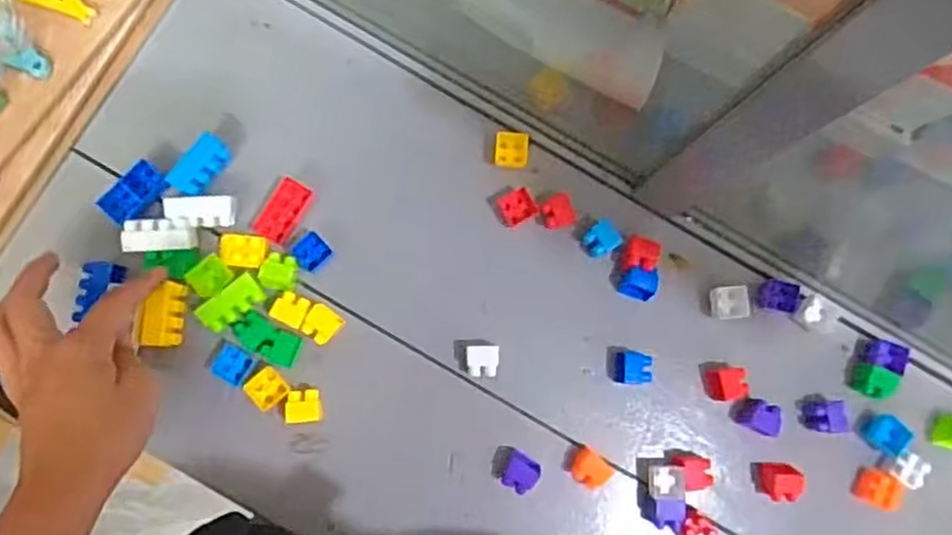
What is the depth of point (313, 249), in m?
0.446
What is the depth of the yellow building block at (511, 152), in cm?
47.2
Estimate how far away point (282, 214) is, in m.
0.447
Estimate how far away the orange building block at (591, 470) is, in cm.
44.4
